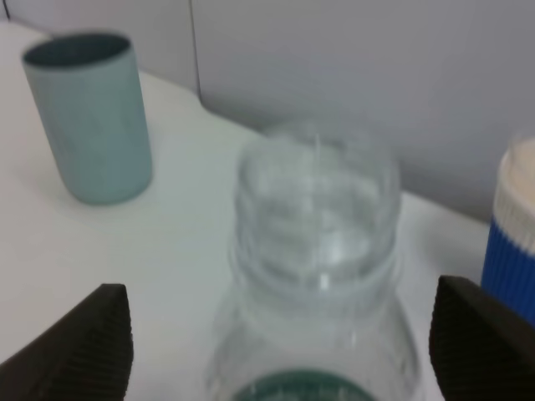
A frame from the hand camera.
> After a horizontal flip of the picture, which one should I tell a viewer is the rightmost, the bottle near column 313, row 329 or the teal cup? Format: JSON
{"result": "the teal cup"}
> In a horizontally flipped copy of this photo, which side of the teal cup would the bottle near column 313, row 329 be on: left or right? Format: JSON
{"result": "left"}
